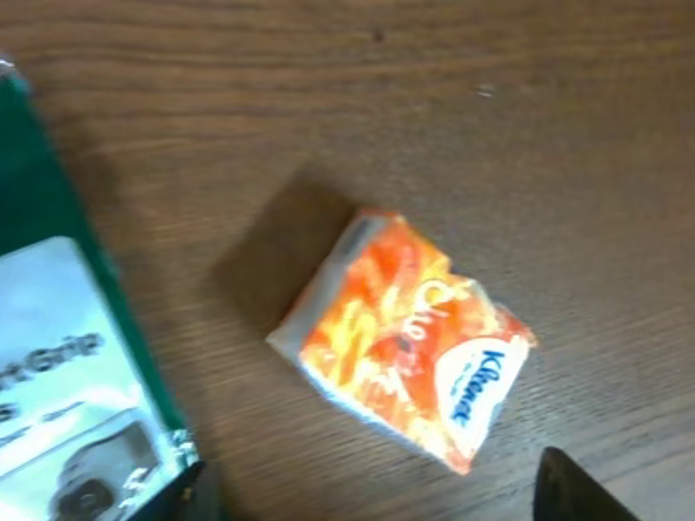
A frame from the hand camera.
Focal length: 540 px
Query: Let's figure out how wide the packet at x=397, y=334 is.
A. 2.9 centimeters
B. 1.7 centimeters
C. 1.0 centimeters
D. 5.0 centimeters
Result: D. 5.0 centimeters
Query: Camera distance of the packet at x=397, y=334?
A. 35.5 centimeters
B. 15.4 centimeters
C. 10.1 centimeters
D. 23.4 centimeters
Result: B. 15.4 centimeters
